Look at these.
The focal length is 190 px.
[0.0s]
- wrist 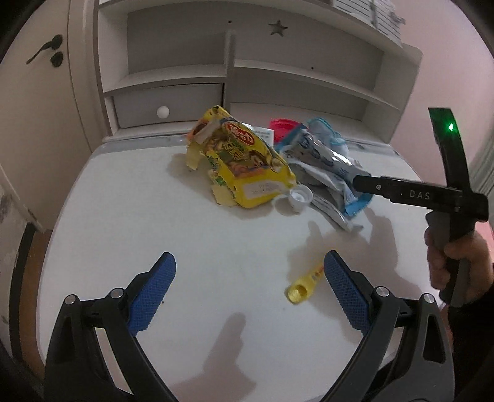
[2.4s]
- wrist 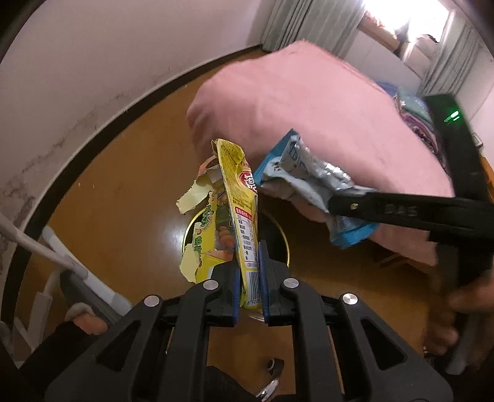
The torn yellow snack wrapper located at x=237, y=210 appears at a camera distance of 11.9 cm.
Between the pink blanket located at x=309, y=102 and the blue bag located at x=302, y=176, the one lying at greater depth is the pink blanket.
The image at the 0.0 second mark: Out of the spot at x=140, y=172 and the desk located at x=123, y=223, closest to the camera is the desk located at x=123, y=223.
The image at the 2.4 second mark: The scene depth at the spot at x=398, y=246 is 53.3 cm.
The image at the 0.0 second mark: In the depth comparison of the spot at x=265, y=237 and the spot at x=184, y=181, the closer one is the spot at x=265, y=237.
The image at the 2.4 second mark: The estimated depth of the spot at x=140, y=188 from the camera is 66.2 cm.
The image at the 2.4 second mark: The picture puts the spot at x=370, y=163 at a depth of 39.3 cm.
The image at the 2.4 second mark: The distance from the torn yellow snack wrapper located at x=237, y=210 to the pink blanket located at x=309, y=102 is 52.5 cm.
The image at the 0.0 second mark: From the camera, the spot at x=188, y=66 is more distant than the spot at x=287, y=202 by 10.5 cm.
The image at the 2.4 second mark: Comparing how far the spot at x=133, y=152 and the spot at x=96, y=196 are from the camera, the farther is the spot at x=133, y=152.
